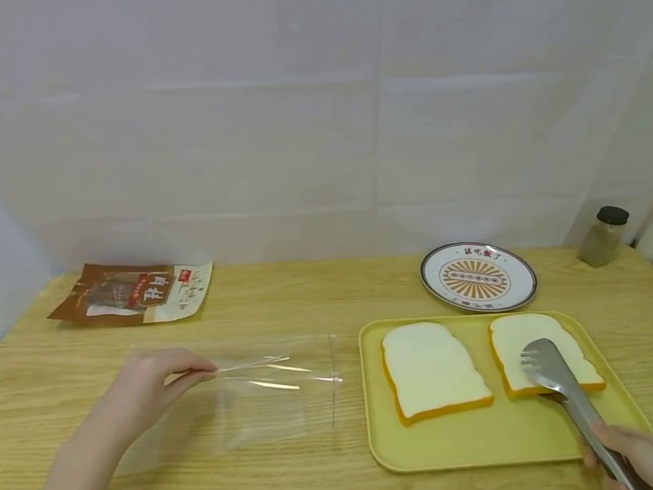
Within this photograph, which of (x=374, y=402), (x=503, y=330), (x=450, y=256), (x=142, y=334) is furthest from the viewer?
(x=450, y=256)

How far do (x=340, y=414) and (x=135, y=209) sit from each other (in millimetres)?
413

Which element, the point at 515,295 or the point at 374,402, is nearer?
the point at 374,402

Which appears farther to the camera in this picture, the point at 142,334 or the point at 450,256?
the point at 450,256

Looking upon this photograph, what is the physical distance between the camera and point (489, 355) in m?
0.51

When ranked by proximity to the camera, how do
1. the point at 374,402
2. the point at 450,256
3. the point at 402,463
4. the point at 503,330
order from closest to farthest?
the point at 402,463
the point at 374,402
the point at 503,330
the point at 450,256

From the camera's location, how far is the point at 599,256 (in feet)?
2.20

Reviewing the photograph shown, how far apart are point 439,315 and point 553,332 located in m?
0.15

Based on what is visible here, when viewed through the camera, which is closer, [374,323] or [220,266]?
[374,323]

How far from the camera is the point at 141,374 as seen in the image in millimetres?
392

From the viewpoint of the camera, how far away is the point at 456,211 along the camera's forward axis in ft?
2.20

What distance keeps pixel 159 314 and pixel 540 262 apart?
59.7cm

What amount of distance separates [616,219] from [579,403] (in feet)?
1.20

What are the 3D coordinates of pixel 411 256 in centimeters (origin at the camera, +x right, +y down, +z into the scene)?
(14.6, 2.2, 71.7)

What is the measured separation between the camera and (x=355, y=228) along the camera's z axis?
2.221ft

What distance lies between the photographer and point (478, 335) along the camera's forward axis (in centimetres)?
53.7

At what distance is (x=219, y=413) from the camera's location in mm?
485

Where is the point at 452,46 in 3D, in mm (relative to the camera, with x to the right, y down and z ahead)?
(147, -256, 491)

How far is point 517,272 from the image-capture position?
650 millimetres

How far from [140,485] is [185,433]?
0.204 feet

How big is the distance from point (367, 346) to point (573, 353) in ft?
0.82

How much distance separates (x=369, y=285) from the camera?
65.7cm

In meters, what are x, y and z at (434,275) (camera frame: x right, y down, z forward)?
(0.170, 0.054, 0.659)
